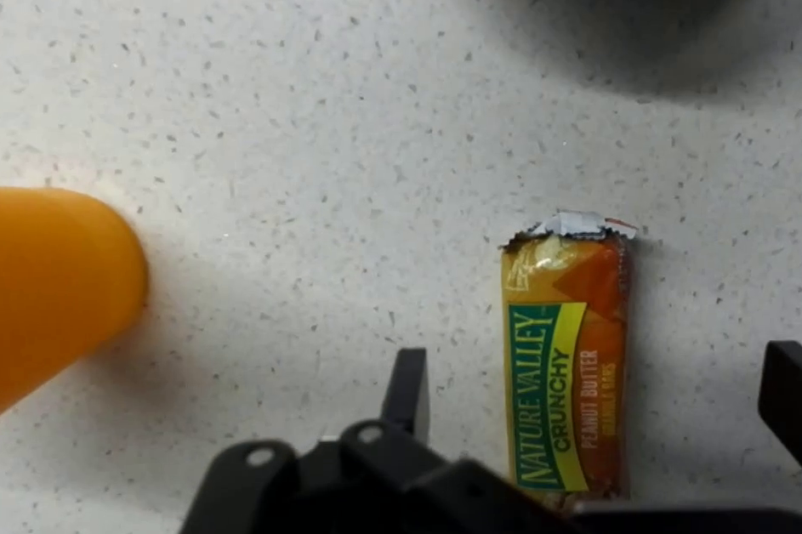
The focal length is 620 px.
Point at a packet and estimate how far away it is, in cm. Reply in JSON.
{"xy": [564, 357], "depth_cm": 19.9}
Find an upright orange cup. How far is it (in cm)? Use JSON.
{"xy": [23, 281], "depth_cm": 16.9}
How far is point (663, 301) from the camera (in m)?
0.218
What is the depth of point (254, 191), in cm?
21.9
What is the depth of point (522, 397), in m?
0.205
